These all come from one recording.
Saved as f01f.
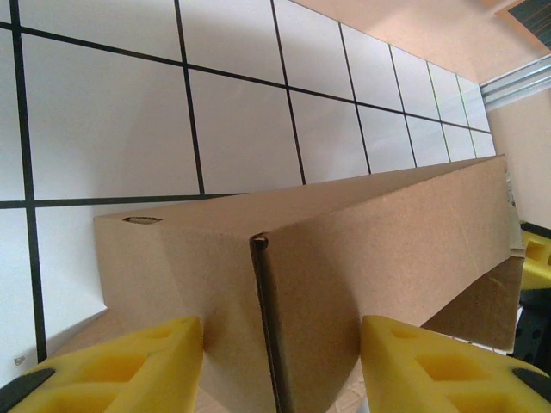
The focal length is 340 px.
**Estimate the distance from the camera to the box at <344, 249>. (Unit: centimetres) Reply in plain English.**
The camera is 9.3 centimetres from the box at <344, 249>.

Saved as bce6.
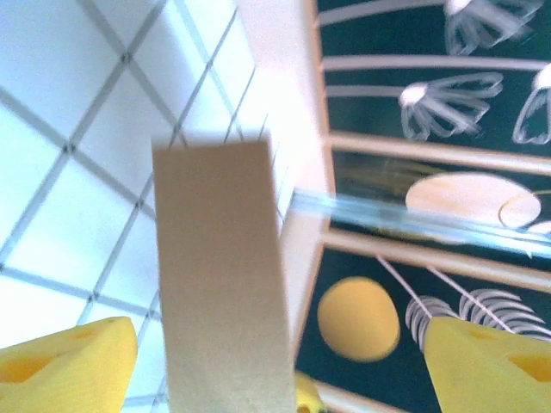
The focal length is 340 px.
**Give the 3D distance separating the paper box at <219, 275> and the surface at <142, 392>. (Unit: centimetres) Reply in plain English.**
They're about 37.3 centimetres apart.

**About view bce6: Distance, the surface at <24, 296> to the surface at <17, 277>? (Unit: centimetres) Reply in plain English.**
Roughly 1.8 centimetres in a straight line.

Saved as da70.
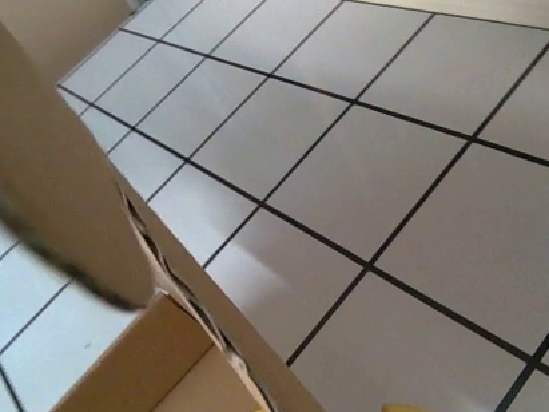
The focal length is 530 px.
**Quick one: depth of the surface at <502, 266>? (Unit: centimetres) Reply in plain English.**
Roughly 24.9 centimetres from the viewpoint.

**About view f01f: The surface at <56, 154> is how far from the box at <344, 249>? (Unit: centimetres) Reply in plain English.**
It comes to 17.5 centimetres.

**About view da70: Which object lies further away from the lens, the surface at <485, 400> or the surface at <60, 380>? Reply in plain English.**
The surface at <60, 380> is farther.

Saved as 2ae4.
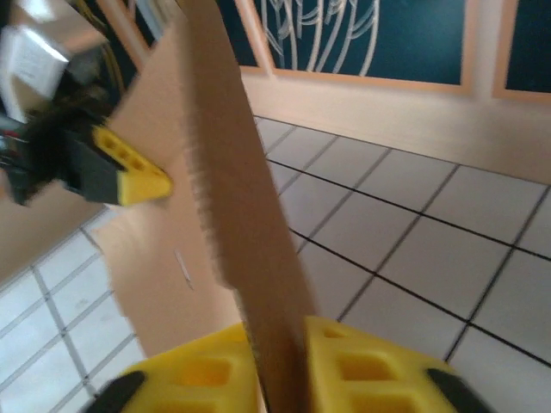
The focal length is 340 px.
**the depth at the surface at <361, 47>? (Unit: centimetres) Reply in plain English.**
Roughly 43.1 centimetres.

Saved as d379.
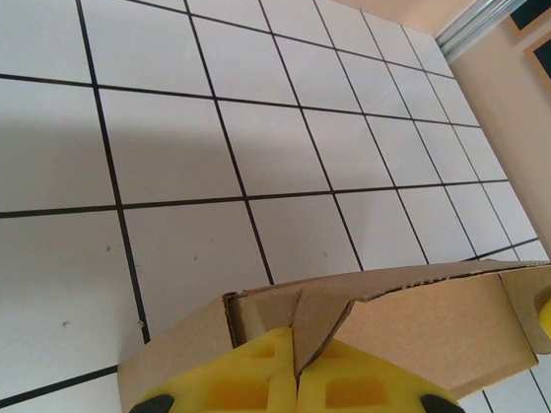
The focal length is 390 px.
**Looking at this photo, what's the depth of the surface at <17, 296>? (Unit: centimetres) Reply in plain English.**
The depth is 21.3 centimetres.

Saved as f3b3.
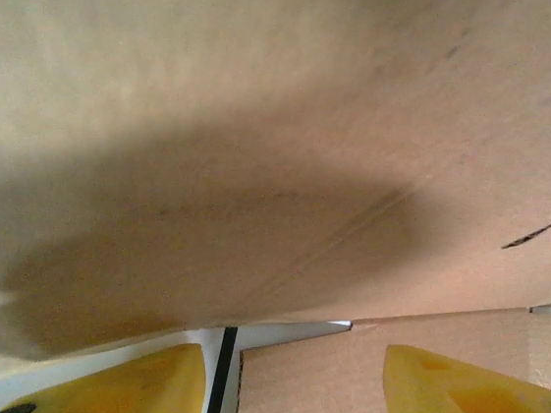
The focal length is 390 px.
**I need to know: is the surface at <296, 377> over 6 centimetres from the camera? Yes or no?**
Yes

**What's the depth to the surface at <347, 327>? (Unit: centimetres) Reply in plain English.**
I'd estimate 12.6 centimetres.

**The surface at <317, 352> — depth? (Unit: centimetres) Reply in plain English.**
Roughly 11.9 centimetres.

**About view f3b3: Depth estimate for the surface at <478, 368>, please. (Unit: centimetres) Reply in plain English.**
It's 7.4 centimetres away.

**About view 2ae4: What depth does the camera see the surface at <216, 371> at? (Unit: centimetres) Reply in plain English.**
About 7.1 centimetres from the camera.

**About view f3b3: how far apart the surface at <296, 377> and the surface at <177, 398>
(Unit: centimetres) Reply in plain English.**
Somewhere around 5.0 centimetres.

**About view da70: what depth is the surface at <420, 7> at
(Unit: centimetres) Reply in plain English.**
Approximately 40.7 centimetres.

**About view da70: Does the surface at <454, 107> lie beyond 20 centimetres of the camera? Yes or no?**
Yes

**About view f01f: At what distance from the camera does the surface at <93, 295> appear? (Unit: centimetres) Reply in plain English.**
It's about 18.7 centimetres away.

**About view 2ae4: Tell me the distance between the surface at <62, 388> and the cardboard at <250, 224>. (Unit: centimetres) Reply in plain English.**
About 45.5 centimetres.

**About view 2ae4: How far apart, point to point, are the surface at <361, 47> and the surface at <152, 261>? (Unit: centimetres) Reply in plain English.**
The distance is about 36.0 centimetres.

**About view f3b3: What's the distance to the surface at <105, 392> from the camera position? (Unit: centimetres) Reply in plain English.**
Roughly 7.1 centimetres from the viewpoint.

